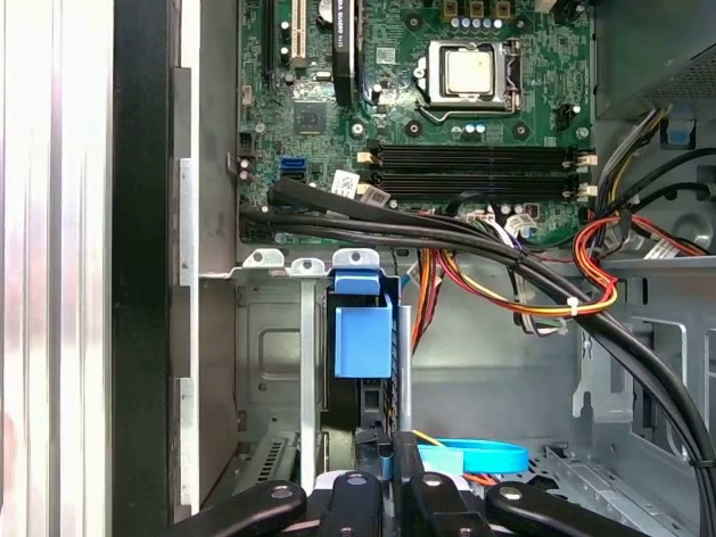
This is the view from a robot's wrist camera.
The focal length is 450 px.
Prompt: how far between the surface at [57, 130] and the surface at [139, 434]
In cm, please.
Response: About 27.4 centimeters, straight-line.

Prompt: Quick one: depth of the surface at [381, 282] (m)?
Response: The camera is 0.173 meters from the surface at [381, 282].

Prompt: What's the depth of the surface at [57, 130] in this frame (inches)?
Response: Somewhere near 12.7 inches.

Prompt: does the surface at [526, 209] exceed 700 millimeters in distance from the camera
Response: no

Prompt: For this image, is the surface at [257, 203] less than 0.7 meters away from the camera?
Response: yes

